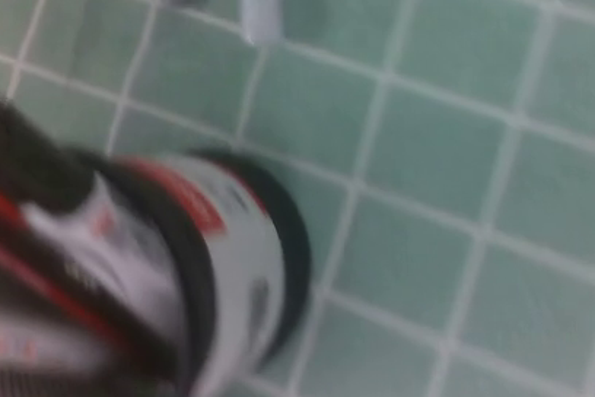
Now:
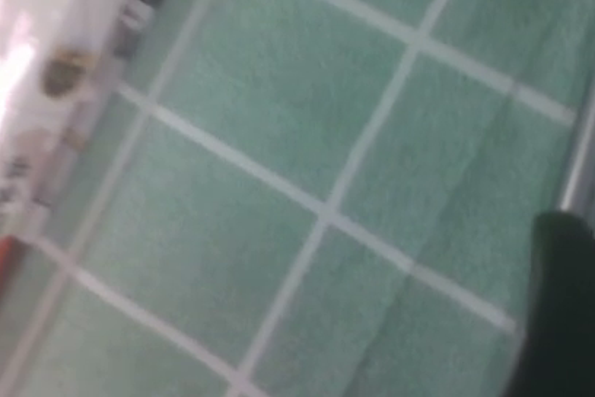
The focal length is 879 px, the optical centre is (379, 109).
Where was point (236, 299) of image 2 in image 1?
out of view
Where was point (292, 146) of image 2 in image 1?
out of view
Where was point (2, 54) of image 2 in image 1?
out of view
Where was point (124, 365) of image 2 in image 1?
out of view
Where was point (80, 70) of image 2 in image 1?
out of view
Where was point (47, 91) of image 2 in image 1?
out of view
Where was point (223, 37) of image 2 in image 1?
out of view
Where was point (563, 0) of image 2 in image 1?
out of view
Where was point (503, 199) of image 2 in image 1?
out of view
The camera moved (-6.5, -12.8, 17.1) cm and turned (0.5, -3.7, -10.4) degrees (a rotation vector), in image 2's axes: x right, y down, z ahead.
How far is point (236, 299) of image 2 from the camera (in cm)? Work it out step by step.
Same point in image 1: out of view, so can't triangulate
Depth ≈ 18.4 cm
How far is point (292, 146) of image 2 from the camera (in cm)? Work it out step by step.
Same point in image 1: out of view, so can't triangulate
Depth ≈ 18.3 cm
